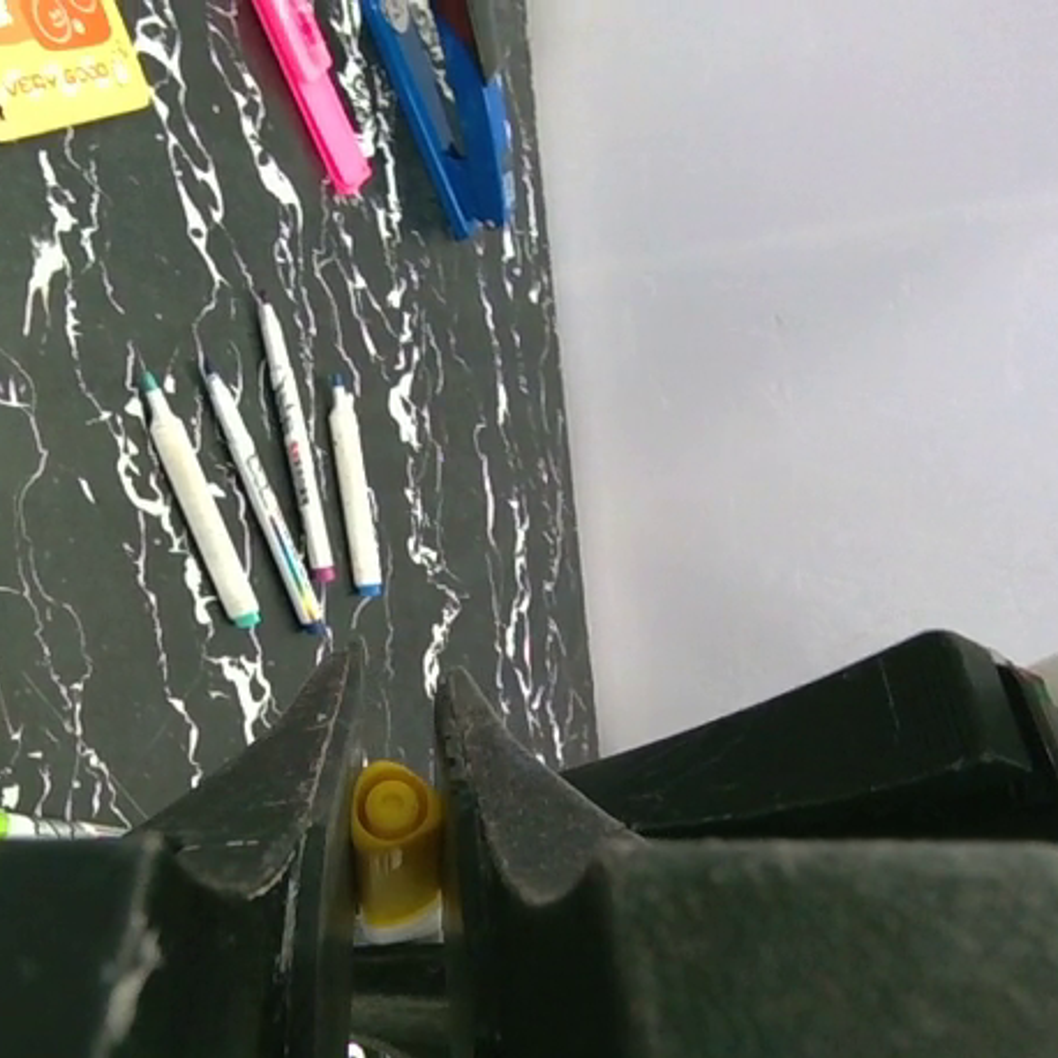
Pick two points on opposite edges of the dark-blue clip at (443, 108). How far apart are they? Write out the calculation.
Actual size: about 5.4 cm
Opposite edges: (410, 122), (501, 84)
Size in pixels = sqrt((501 - 410)^2 + (122 - 84)^2) = 99 px
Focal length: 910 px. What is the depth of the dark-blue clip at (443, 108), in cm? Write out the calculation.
Depth = focal length * actual size / size in pixels = 910 * 5.4 / 99 = 49.6 cm
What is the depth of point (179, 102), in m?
0.36
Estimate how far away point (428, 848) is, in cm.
11.4
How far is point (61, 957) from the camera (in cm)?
3.2
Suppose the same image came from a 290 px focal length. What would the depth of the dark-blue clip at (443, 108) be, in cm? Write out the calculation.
Depth = focal length * actual size / size in pixels = 290 * 5.4 / 99 = 15.8 cm
